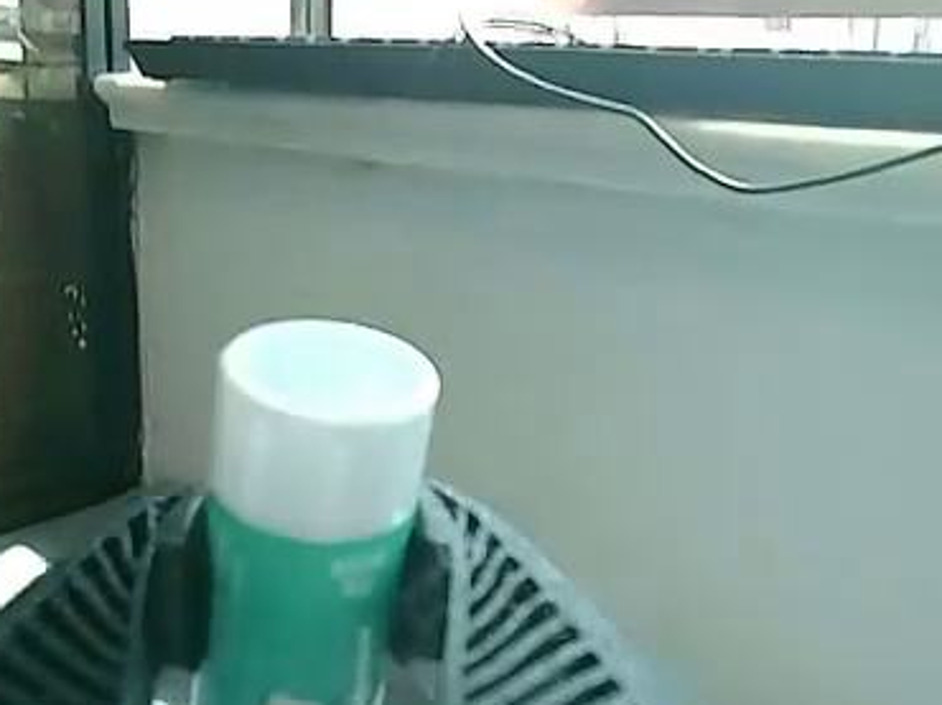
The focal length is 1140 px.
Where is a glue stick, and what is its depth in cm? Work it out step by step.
Pixel: (306, 617)
Edges: (210, 607), (390, 619)
Size in pixels = sqrt((390 - 210)**2 + (619 - 607)**2) = 180 px
Physical size ~ 1.8 cm
Depth = focal length * physical size / size in pixels = 1140 * 1.8 / 180 = 11.4 cm
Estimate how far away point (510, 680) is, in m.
0.094
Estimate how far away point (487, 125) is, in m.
0.491
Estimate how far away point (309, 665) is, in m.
0.113
